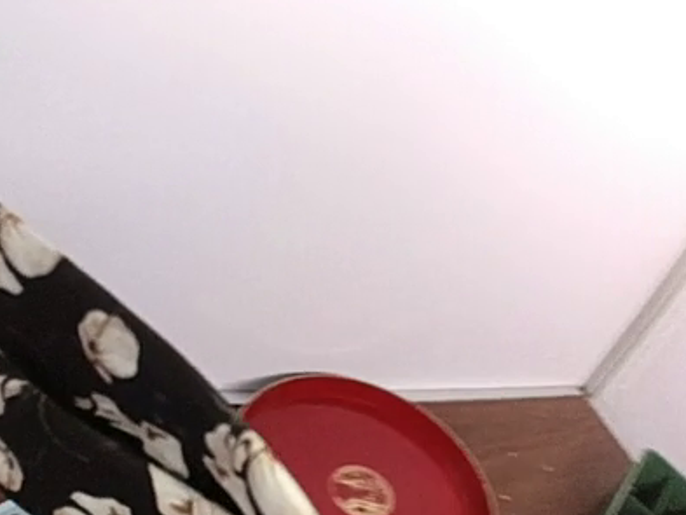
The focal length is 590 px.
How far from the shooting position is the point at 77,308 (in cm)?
8.6

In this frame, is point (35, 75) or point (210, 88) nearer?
point (35, 75)

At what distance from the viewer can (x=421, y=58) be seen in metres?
0.511

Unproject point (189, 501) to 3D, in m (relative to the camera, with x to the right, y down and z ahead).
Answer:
(-0.025, 0.038, 0.085)

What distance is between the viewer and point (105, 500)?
88 mm

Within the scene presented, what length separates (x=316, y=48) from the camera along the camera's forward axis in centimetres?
46.9

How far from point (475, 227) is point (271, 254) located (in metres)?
0.239

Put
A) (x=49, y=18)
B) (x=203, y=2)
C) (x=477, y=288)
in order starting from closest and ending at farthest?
(x=49, y=18) → (x=203, y=2) → (x=477, y=288)

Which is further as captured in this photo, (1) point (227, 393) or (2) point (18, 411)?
(1) point (227, 393)

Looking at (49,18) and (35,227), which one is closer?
(49,18)

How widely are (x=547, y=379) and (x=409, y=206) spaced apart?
48.6 cm

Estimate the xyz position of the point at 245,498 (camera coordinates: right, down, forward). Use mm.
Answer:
(-14, 35, 80)

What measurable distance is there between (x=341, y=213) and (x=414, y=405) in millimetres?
260

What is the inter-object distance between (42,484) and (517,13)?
1.816ft

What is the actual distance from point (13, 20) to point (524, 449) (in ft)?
2.481

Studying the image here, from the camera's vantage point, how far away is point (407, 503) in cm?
58.3

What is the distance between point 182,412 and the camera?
0.083 m

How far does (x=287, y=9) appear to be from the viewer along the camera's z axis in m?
0.441

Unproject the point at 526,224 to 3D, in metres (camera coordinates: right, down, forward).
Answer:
(0.221, -0.043, 0.688)

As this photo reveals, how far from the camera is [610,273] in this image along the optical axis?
81.5cm

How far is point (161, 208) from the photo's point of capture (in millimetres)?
497

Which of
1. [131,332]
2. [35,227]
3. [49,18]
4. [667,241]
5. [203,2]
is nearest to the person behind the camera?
[131,332]

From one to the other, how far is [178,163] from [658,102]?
571mm
